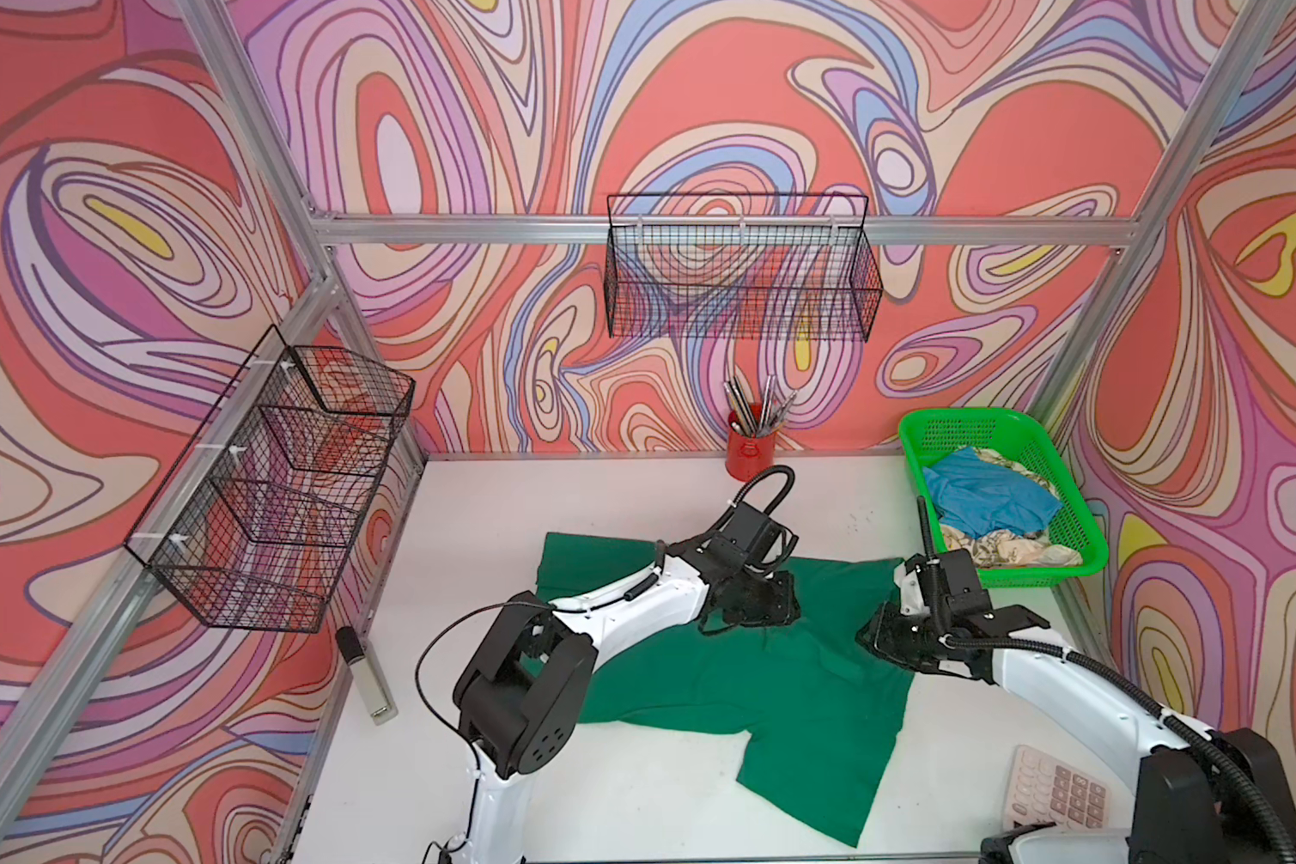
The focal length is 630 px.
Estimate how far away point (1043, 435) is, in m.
1.184
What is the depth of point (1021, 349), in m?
1.117
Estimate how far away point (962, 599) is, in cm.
69.8
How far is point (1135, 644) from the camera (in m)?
0.962
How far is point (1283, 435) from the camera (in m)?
0.713
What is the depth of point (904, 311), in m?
1.054
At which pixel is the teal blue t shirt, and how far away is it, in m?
(972, 494), 1.110 m
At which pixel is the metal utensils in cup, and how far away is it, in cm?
(753, 419), 117.6 cm
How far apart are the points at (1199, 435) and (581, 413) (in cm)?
96.9
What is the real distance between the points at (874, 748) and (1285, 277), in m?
0.743
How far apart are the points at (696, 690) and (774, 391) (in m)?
0.559
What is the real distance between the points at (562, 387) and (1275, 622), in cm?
107.8
